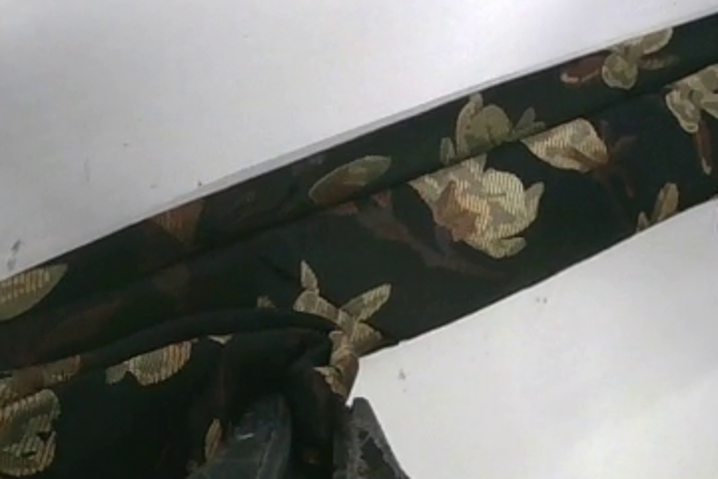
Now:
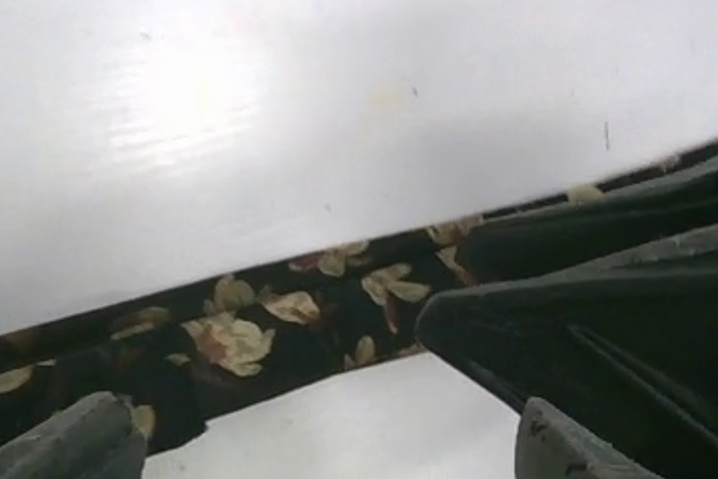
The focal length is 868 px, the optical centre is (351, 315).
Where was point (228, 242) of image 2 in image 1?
[472, 41]
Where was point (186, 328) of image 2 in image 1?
[417, 189]
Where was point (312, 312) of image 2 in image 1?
[596, 152]
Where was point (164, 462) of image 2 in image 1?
[378, 365]
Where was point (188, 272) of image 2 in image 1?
[415, 92]
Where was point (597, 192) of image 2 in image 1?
out of view
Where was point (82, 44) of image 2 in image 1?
out of view
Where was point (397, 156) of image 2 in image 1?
out of view
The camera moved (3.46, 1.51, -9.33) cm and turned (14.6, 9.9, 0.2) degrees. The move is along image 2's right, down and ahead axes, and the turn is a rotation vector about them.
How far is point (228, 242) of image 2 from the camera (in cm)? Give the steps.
In image 1: (472, 41)
Lens distortion: small
With the camera's turn undone = (472, 41) rotated by (-14.6, -9.9, -0.2) degrees = (318, 272)
Disparity in x = 318 - 228 = 90 px
Pixels from centre = 318 - 351 = -33 px
Depth = (focal length * move right - pixels from centre * move ahead) / disparity = (868 * 3.46 - (-33) * (-9.33)) / 90 = (3003.28 - 307.89) / 90 = 2695.39 / 90 = 29.9 cm
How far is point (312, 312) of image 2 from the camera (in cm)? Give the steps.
In image 1: (596, 152)
Lens distortion: small
With the camera's turn undone = (596, 152) rotated by (-14.6, -9.9, -0.2) degrees = (437, 377)
Disparity in x = 437 - 312 = 125 px
Pixels from centre = 437 - 351 = 86 px
Depth = (focal length * move right - pixels from centre * move ahead) / disparity = (868 * 3.46 - 86 * (-9.33)) / 125 = (3003.28 - (-802.38)) / 125 = 3805.66 / 125 = 30.4 cm
